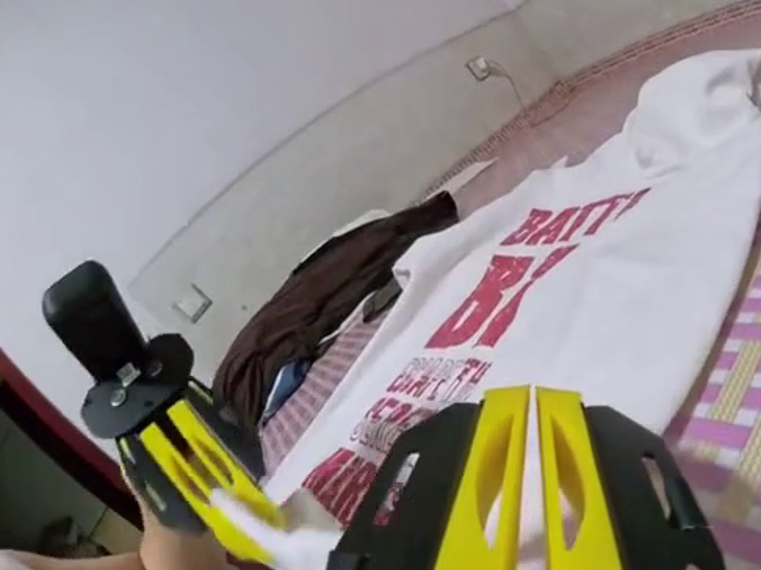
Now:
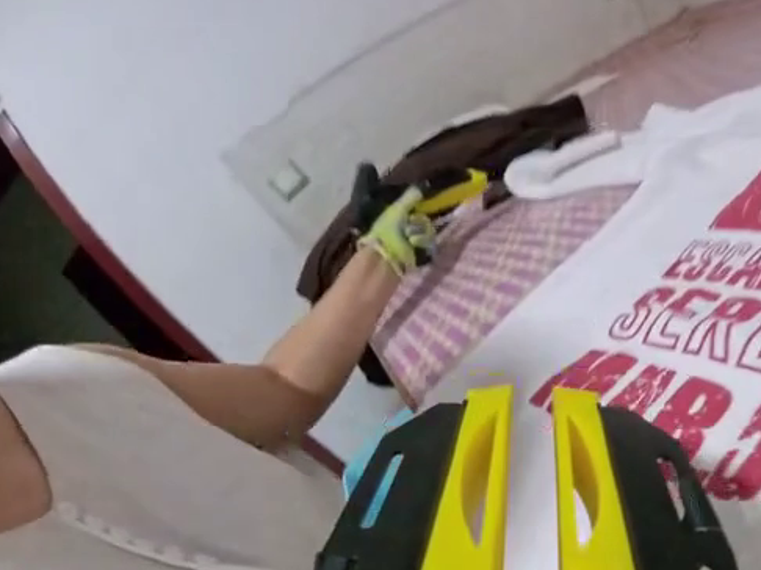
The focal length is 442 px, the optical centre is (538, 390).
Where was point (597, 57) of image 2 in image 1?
[476, 143]
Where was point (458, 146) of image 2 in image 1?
[339, 259]
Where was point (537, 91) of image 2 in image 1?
[419, 189]
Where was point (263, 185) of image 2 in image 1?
[169, 310]
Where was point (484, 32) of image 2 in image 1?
[364, 135]
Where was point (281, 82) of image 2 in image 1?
[180, 205]
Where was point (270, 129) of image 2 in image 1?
[174, 251]
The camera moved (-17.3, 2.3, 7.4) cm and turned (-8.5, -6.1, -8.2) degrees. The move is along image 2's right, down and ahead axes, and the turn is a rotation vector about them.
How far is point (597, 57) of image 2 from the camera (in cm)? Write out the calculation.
Match in image 1: (476, 143)
Lens distortion: too large to triangulate
Depth by eye ≈ 154.3 cm
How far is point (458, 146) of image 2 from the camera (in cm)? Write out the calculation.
Match in image 1: (339, 259)
Lens distortion: too large to triangulate
Depth by eye ≈ 98.8 cm
